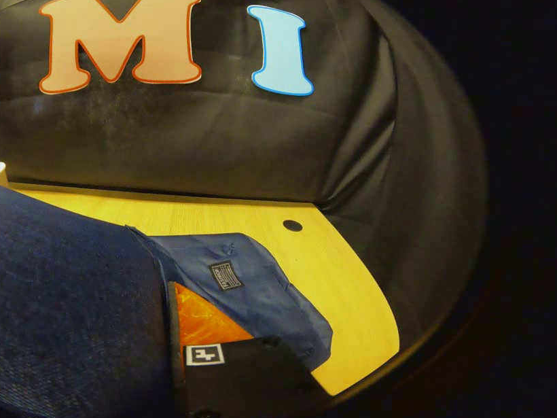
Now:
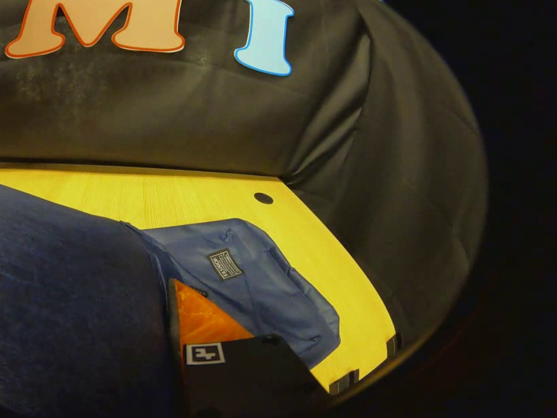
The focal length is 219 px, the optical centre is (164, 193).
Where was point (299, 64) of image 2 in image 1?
[321, 81]
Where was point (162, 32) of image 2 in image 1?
[178, 64]
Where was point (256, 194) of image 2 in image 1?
[285, 221]
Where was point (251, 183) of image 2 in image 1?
[282, 210]
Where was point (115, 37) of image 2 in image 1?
[135, 71]
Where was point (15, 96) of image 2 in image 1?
[55, 127]
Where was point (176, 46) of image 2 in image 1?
[194, 76]
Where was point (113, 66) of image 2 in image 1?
[138, 100]
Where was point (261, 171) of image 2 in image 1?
[293, 197]
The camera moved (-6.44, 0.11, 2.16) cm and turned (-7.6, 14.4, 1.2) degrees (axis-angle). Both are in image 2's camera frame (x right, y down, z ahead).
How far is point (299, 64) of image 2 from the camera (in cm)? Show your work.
In image 1: (321, 81)
Lens distortion: too large to triangulate
Estimated depth ≈ 40.5 cm
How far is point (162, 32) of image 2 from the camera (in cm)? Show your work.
In image 1: (178, 64)
Lens distortion: too large to triangulate
Estimated depth ≈ 32.3 cm
